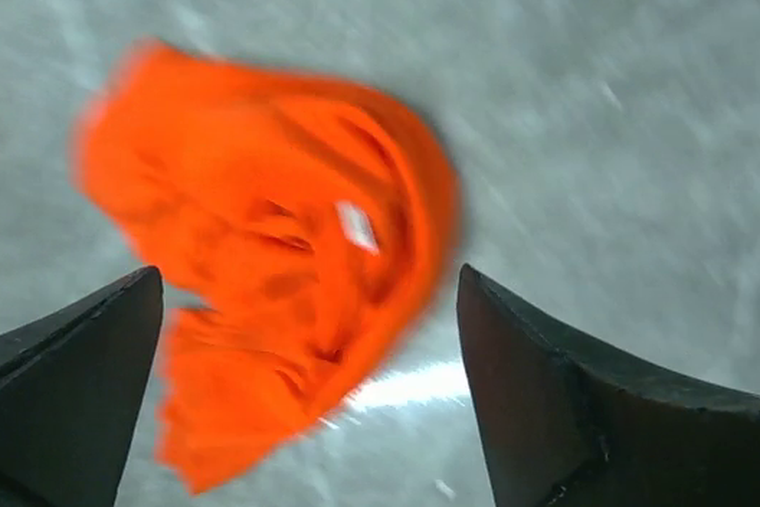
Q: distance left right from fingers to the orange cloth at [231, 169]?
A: left by 5.8 cm
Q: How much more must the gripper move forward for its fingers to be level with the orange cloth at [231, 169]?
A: 17.4 cm
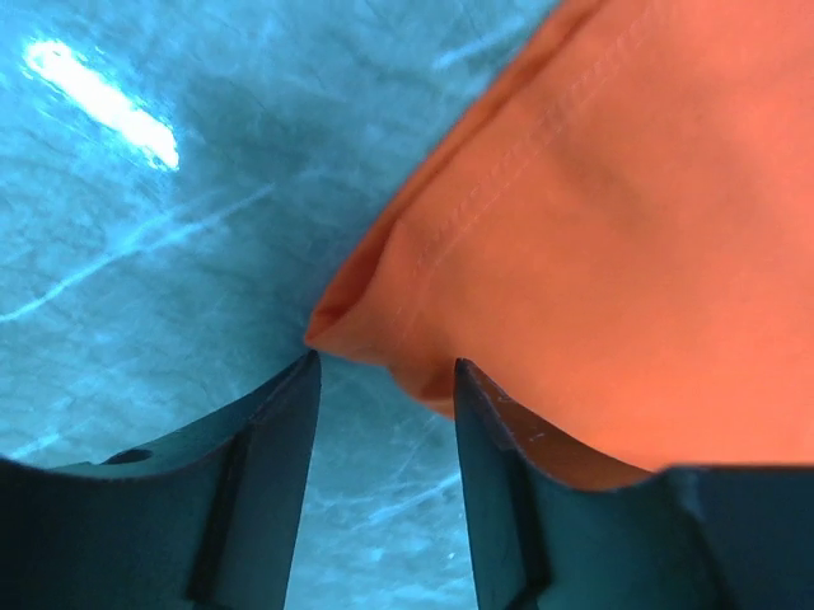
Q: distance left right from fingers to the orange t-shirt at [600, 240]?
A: right by 6.6 cm
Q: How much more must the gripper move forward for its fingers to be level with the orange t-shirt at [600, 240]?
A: 3.3 cm
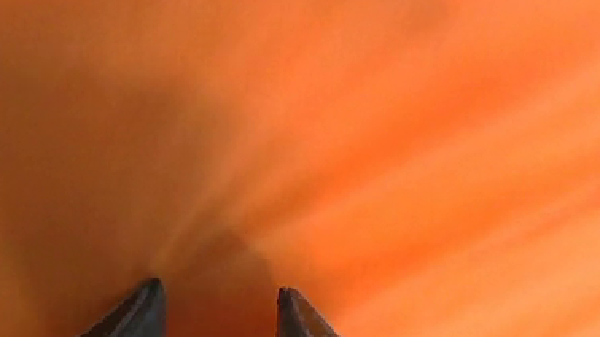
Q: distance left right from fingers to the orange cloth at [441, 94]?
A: right by 5.3 cm
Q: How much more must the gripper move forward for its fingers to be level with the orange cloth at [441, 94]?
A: 3.9 cm
